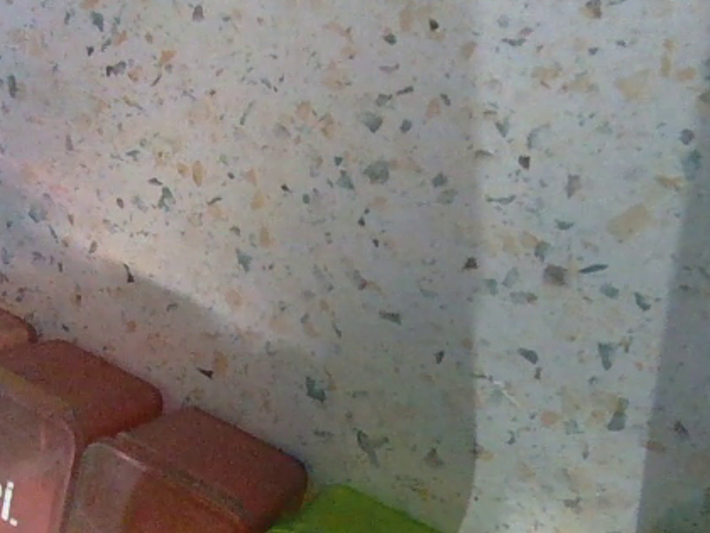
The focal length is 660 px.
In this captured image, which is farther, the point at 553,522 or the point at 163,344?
the point at 163,344

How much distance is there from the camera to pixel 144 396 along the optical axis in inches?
4.33

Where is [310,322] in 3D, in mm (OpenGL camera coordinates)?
(-7, -9, -103)

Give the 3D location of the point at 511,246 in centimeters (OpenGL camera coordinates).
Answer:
(2.2, 0.3, -9.2)

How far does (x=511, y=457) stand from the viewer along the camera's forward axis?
9.4cm

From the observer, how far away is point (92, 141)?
11.5 cm

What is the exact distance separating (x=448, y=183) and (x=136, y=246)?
54 mm

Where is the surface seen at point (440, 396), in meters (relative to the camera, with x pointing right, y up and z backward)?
(0.013, -0.019, -0.097)

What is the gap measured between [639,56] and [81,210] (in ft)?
0.298

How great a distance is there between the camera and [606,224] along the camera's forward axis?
3.43 inches

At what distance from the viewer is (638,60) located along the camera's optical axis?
0.276 ft

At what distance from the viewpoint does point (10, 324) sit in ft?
0.388

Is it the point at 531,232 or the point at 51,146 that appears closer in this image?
the point at 531,232

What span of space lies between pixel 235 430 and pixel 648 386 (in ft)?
0.207

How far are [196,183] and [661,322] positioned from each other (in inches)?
2.85

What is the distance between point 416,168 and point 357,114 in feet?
0.039

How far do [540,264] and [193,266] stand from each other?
0.055 meters

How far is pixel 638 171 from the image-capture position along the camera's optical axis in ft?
0.280

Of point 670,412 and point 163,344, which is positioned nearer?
point 670,412

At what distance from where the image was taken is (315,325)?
4.06 inches

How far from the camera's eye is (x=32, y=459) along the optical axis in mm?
96
